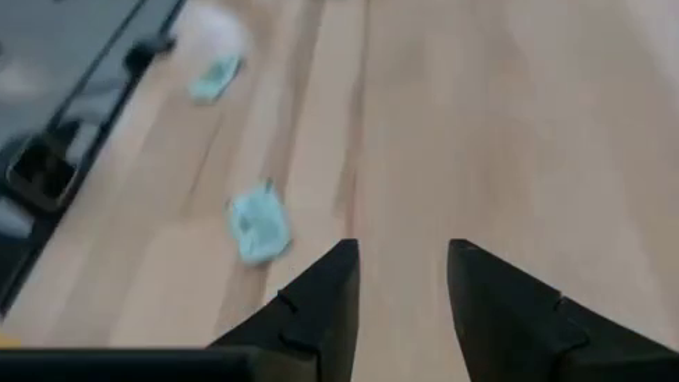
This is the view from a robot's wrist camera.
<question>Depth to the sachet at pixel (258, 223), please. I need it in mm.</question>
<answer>279mm</answer>
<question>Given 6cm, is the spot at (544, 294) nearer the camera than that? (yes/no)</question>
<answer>no</answer>
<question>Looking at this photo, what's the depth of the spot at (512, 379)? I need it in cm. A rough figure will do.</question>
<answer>7cm</answer>
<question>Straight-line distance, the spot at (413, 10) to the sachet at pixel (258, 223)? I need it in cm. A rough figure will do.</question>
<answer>23cm</answer>
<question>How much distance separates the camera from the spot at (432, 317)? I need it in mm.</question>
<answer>211mm</answer>
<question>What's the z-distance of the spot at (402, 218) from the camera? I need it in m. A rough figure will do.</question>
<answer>0.25m</answer>
